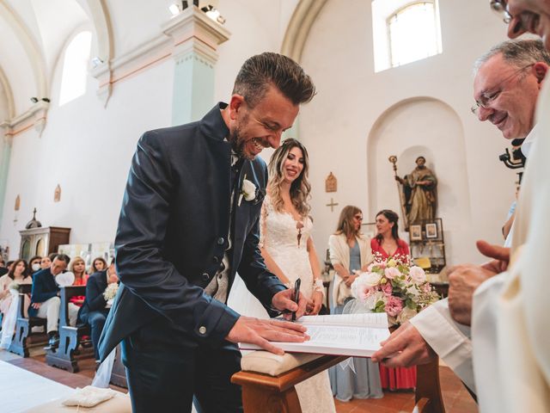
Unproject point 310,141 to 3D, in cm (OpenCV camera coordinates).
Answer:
(82, -149, 839)

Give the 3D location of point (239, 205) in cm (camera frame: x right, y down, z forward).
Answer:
(-14, 0, 139)

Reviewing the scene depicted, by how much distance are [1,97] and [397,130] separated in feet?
44.4

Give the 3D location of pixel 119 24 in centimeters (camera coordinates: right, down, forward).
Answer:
(-335, -393, 789)

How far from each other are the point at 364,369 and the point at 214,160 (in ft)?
10.1

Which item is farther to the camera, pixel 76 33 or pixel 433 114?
pixel 76 33

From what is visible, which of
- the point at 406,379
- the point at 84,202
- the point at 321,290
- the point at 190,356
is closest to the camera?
the point at 190,356

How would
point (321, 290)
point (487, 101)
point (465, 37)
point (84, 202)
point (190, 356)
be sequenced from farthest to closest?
point (84, 202) → point (465, 37) → point (321, 290) → point (487, 101) → point (190, 356)

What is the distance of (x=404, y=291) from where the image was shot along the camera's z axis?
7.86 feet

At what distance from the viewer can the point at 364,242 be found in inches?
184

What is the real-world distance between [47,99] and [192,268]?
1218cm

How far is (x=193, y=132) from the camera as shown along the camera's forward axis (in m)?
1.31

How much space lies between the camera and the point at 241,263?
1.69 metres

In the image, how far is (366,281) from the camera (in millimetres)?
2424

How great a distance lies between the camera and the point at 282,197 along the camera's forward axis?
9.29ft

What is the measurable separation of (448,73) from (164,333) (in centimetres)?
743

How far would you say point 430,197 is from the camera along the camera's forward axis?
6.96 m

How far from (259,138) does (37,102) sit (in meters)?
12.6

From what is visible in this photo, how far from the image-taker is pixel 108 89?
26.1 ft

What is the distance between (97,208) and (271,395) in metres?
8.03

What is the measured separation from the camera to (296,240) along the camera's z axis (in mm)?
2807

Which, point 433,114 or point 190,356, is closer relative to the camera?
point 190,356

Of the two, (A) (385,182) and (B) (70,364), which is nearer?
(B) (70,364)
